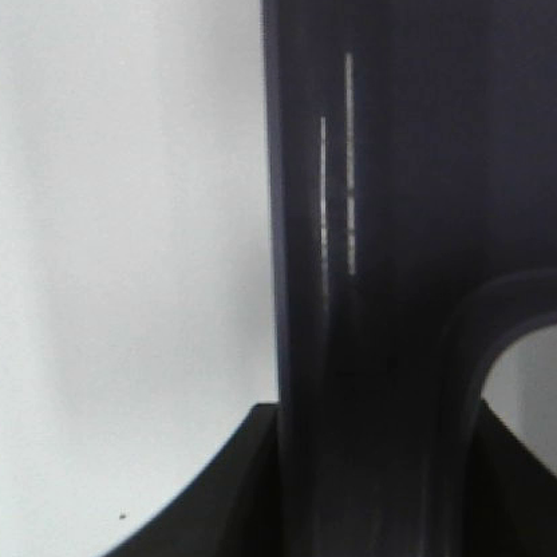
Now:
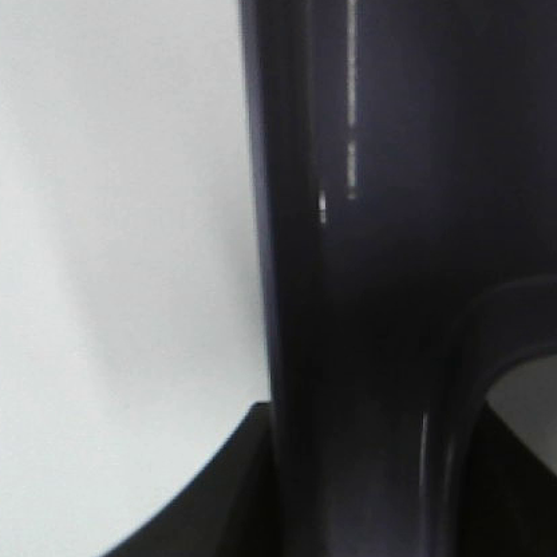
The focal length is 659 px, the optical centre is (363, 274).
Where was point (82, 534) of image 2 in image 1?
[84, 454]
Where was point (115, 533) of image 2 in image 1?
[125, 453]
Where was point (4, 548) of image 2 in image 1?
out of view
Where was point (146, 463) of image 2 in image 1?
[185, 372]
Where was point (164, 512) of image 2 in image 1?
on the gripper
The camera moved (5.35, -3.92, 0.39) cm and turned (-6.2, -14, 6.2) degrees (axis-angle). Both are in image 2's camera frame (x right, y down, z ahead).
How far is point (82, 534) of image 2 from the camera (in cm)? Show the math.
Match in image 1: (84, 454)
Lens distortion: small
Without the rotation = (84, 454) rotated by (6.2, 14, -6.2) degrees = (278, 388)
Shift in x = 278 - 82 = 196 px
Pixels from centre = 278 - 363 = -85 px
Depth = (focal length × move right - pixels from centre × move ahead) / shift = (659 × 5.35 - (-85) × 0.39) / 196 = (3525.65 - (-33.15)) / 196 = 3558.8 / 196 = 18.2 cm
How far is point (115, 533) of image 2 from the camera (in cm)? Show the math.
Match in image 1: (125, 453)
Lens distortion: small
Without the rotation = (125, 453) rotated by (6.2, 14, -6.2) degrees = (314, 385)
Shift in x = 314 - 115 = 199 px
Pixels from centre = 314 - 363 = -49 px
Depth = (focal length × move right - pixels from centre × move ahead) / shift = (659 × 5.35 - (-49) × 0.39) / 199 = (3525.65 - (-19.11)) / 199 = 3544.76 / 199 = 17.8 cm
